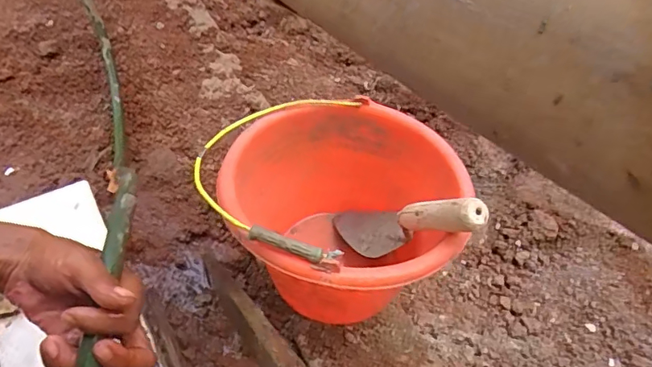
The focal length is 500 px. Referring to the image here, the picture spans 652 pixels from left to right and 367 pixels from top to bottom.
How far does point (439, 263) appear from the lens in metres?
0.533

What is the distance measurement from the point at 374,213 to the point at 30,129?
2.081 feet

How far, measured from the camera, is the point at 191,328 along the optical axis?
681mm

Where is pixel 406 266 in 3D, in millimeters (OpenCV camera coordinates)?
(83, 86, 517)

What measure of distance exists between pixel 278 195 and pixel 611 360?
542mm

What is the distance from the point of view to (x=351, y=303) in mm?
655

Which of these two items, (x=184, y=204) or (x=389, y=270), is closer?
(x=389, y=270)

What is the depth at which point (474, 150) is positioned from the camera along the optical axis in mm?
983

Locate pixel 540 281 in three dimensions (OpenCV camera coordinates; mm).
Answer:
(344, 157, 808)

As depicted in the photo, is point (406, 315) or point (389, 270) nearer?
point (389, 270)

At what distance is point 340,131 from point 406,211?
0.548 feet

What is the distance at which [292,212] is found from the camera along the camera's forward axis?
0.770 m

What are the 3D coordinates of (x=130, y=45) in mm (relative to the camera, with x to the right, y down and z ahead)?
(-409, -289, 1054)

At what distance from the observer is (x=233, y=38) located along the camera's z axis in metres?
1.079

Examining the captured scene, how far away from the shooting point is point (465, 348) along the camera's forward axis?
0.712m

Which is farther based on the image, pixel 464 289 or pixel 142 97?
pixel 142 97

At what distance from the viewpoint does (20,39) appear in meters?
1.054

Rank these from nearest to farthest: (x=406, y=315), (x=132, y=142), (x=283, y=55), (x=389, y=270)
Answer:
(x=389, y=270) → (x=406, y=315) → (x=132, y=142) → (x=283, y=55)

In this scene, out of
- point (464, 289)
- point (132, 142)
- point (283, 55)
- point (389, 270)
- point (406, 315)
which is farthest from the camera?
point (283, 55)

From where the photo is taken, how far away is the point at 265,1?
45.16 inches

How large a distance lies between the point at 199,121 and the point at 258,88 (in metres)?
0.140

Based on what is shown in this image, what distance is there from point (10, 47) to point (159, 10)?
1.012 ft

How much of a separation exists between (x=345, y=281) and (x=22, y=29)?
98.5cm
